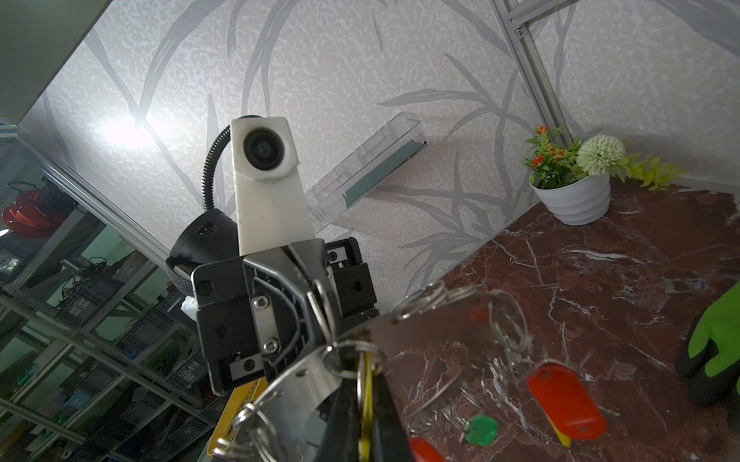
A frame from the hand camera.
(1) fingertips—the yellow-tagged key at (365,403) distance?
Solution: 0.02 m.
